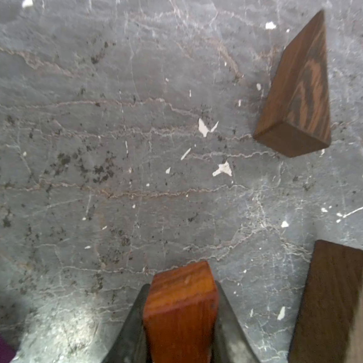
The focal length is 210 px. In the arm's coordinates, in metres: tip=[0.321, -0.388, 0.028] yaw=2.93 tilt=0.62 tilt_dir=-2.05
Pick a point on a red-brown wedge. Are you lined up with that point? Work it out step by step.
Red-brown wedge: pixel (180, 323)
Going straight down, the gripper lands at: (180, 297)
Error right in the picture ≈ -0.006 m
Error up in the picture ≈ 0.004 m
Picture right, in the arm's axes = (cos(yaw), sin(yaw)) = (cos(2.93), sin(2.93)) = (-0.978, 0.210)
Picture up, in the arm's axes = (-sin(yaw), cos(yaw)) = (-0.210, -0.978)
Move = error right × picture right + error up × picture up = -0.006 × (-0.978, 0.210) + 0.004 × (-0.210, -0.978) = (0.005, -0.005) m
New position = tip + move = (0.321, -0.388) + (0.005, -0.005) = (0.326, -0.393) m
Length of the move = √(0.005² + (-0.005)²) = 0.007 m
Lined up (within 0.02 m)? 0.007 < 0.02, so yes
